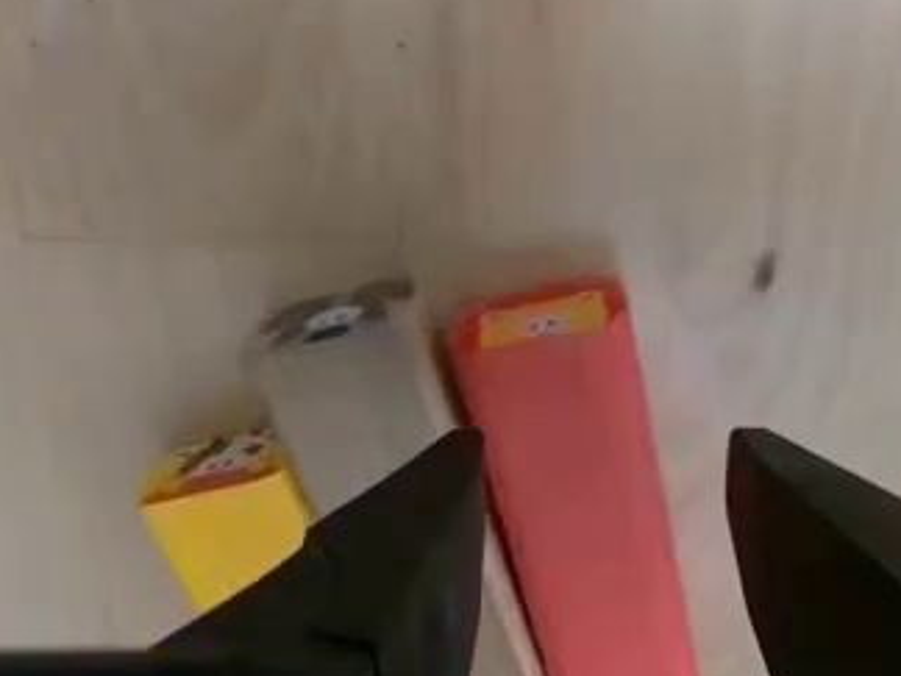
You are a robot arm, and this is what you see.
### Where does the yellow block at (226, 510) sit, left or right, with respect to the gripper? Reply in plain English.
To line up with the yellow block at (226, 510), the gripper must shift left.

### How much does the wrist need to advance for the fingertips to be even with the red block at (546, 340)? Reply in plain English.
Moving straight along its axis, the tool tip reaches the level of the red block at (546, 340) after 12 mm.

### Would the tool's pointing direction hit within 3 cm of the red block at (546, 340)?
Yes

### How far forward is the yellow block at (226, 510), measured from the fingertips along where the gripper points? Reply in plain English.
In the pointing direction, the distance still to close between the jaws and the yellow block at (226, 510) is 12 mm.

